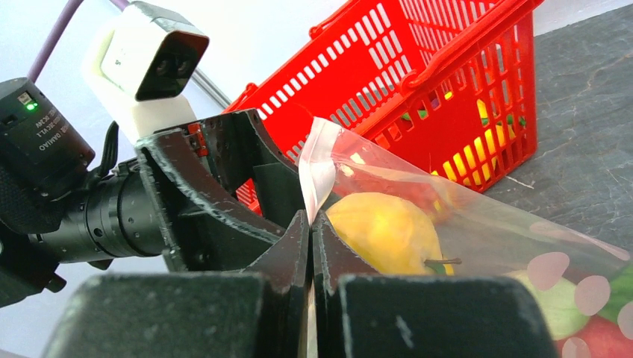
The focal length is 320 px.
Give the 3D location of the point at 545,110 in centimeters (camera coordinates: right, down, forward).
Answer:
(33.7, -10.2, 46.7)

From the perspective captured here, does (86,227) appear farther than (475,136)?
No

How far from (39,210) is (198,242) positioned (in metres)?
0.103

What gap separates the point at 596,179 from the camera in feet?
1.221

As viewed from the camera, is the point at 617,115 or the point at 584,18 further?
the point at 584,18

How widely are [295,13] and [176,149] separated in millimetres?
695

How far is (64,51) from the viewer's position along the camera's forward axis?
744 millimetres

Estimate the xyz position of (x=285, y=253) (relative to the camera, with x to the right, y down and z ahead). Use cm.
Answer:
(-0.8, 2.1, 9.2)

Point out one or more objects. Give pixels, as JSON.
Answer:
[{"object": "yellow fruit", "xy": [381, 227]}]

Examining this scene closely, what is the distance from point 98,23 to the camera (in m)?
0.803

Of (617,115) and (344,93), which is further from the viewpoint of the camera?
(344,93)

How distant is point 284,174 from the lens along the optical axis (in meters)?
0.227

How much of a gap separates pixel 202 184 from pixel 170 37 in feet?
0.244

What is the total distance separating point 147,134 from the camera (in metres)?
0.166

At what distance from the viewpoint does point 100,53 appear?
6.33 inches

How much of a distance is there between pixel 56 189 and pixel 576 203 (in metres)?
0.486

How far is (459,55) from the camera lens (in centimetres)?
28.0

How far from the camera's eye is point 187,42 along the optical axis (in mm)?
168
